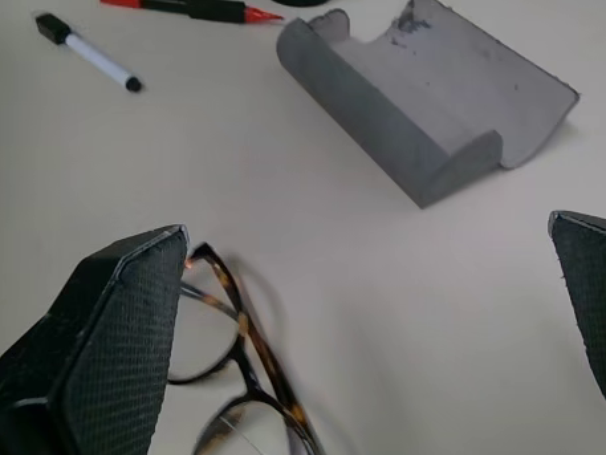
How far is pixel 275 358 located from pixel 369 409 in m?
0.040

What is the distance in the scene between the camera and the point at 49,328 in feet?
0.212

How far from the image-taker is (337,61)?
295 mm

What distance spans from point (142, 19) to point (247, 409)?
0.302m

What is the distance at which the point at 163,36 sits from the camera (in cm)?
36.6

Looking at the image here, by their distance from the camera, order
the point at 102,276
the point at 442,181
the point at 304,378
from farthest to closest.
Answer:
the point at 442,181
the point at 304,378
the point at 102,276

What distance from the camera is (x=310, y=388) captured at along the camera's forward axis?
0.202 m

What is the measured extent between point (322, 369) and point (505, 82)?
0.700 feet

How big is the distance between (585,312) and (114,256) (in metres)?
0.077

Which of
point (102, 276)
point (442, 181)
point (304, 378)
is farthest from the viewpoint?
point (442, 181)

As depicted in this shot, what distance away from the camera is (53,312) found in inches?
2.63

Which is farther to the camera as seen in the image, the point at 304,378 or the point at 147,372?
the point at 304,378

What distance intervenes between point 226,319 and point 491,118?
20.5 centimetres

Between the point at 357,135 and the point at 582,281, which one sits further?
the point at 357,135

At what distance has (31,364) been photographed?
6.1 cm

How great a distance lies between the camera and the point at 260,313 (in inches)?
8.74

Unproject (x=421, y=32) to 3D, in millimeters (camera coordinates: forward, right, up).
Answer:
(362, 83, 137)

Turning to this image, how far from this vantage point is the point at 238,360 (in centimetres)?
20.5

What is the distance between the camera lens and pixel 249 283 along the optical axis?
23.2 centimetres

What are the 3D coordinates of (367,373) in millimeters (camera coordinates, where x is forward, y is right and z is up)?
(206, 26, -57)

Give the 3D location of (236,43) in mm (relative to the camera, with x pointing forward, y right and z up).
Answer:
(367, -46, 130)

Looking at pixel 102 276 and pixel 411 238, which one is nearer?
pixel 102 276

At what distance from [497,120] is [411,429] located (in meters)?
0.202
